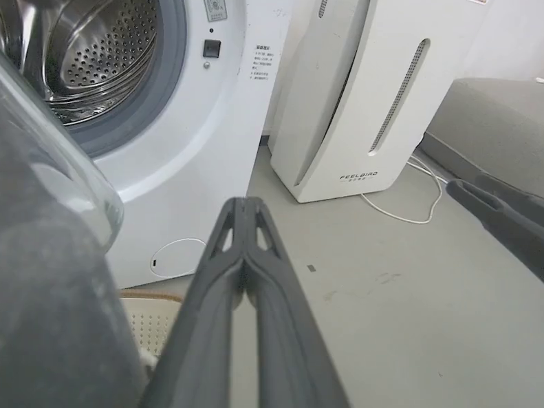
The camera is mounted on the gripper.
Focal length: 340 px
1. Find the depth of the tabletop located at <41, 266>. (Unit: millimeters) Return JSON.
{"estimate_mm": null}
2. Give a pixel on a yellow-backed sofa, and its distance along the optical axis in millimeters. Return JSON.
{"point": null, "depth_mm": null}
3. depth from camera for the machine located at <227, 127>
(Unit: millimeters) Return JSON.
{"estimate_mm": 492}
